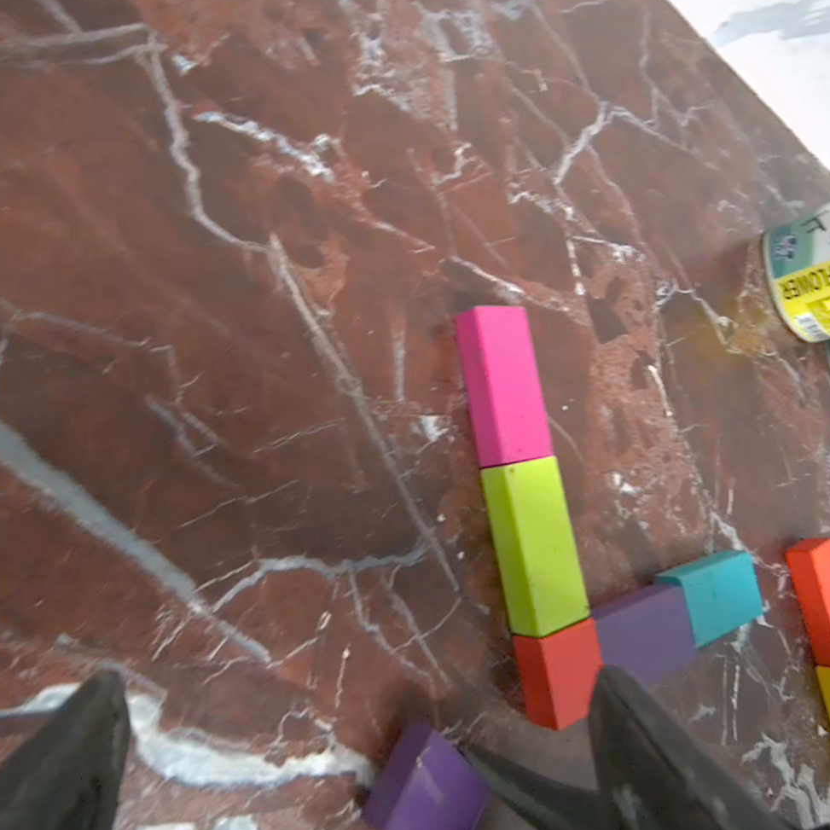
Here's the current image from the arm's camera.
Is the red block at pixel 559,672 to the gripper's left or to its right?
right
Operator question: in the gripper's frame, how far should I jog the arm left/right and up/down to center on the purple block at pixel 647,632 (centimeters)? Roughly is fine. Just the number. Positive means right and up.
(12, -11)
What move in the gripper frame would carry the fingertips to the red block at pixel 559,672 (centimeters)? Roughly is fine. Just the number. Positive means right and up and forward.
(7, -10, 8)
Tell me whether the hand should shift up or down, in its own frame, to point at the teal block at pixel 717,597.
down
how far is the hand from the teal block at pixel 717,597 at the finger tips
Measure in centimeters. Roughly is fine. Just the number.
25
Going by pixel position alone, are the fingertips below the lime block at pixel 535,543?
yes
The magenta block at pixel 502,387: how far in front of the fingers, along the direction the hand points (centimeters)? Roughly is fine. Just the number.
14
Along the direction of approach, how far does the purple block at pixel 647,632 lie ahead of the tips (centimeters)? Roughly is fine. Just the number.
11
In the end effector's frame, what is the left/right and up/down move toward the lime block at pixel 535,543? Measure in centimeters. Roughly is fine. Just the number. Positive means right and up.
(7, -6)
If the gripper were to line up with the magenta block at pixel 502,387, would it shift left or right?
right
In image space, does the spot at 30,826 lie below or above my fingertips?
below
